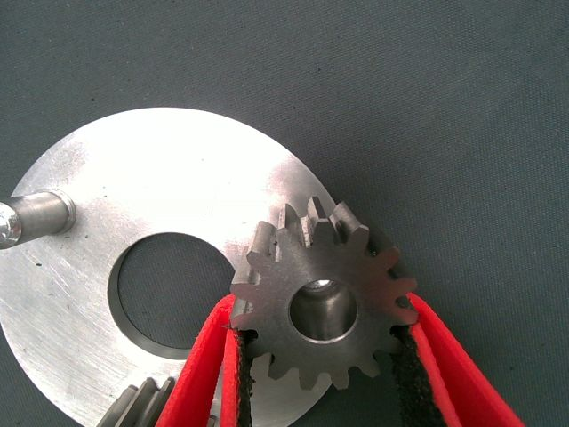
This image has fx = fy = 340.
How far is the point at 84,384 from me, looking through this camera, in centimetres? Around 13.1 cm.
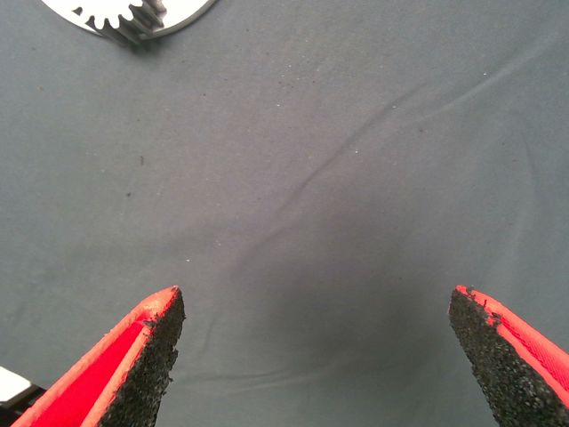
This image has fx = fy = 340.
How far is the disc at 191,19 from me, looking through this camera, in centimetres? Around 19.4 cm.
